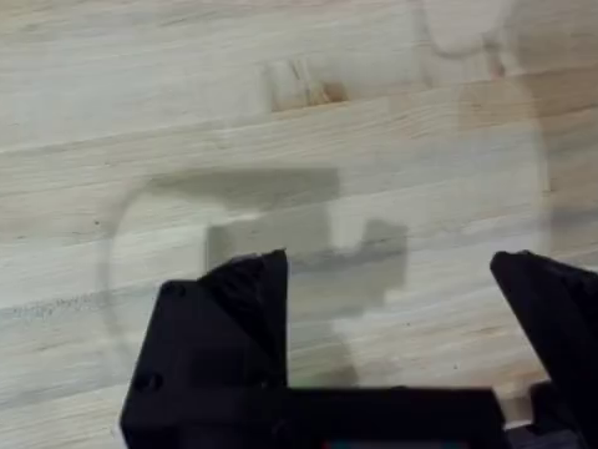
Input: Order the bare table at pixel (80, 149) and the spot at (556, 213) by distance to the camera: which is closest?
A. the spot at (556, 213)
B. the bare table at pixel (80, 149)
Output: B.
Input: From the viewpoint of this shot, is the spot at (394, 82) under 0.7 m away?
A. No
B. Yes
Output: B.
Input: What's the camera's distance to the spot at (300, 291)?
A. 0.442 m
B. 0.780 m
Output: A.
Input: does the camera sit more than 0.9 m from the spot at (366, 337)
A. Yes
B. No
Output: B.
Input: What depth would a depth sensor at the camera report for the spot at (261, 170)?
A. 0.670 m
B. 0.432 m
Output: B.
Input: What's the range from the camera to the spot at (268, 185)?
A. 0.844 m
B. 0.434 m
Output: B.
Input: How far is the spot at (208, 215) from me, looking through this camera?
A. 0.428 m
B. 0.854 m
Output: A.
